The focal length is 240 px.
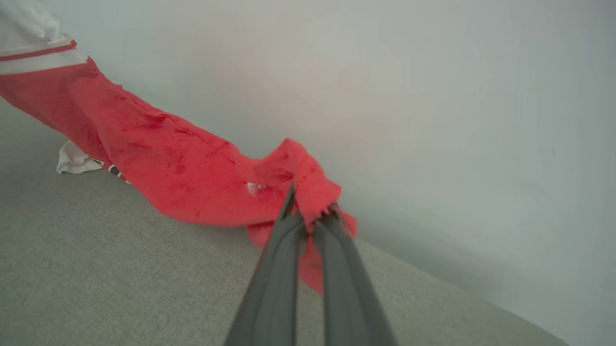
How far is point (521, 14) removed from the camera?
0.200 m

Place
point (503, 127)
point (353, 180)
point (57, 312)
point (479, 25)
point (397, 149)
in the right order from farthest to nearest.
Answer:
point (353, 180)
point (397, 149)
point (503, 127)
point (479, 25)
point (57, 312)

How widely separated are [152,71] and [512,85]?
0.569 metres

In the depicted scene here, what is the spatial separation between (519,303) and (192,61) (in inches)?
30.01

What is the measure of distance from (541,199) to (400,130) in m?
0.206

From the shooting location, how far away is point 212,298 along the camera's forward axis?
201mm

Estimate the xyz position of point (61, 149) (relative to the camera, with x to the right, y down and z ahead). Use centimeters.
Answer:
(-28.5, -2.3, 26.2)

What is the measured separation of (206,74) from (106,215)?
0.270m

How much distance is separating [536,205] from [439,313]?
210 millimetres

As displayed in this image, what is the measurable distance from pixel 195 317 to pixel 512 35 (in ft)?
1.244

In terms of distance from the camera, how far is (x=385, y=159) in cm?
35.9

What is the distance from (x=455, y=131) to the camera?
0.952ft

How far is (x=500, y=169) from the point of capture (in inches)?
11.67

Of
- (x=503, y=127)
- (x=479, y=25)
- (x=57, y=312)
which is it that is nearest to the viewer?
(x=57, y=312)

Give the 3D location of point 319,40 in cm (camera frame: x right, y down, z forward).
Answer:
(1.6, -15.9, 28.8)

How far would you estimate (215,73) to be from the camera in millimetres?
390

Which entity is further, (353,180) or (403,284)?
(353,180)

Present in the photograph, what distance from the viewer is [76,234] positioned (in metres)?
0.210

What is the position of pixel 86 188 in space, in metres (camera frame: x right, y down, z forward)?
(-0.235, 0.020, 0.244)

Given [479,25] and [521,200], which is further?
[521,200]

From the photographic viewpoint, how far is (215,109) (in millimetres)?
444

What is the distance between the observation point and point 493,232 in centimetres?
36.3

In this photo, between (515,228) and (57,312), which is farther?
(515,228)
